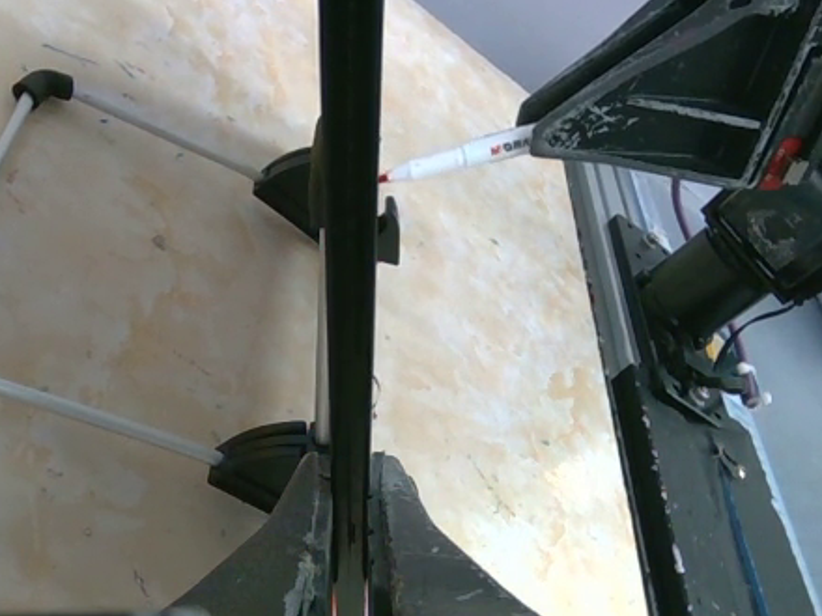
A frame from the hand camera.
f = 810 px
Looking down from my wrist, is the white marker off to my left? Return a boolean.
False

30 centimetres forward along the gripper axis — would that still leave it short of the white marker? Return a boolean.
False

